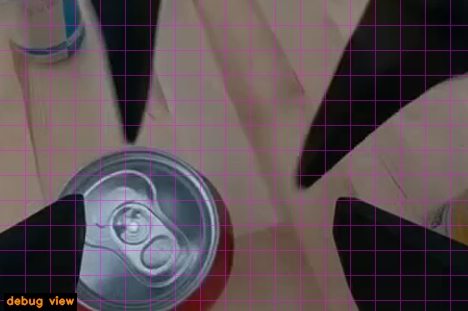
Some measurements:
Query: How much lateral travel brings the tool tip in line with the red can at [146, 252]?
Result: Best guess: 2.1 centimetres to the left.
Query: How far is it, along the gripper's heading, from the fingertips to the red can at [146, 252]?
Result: About 2.2 centimetres, forward only.
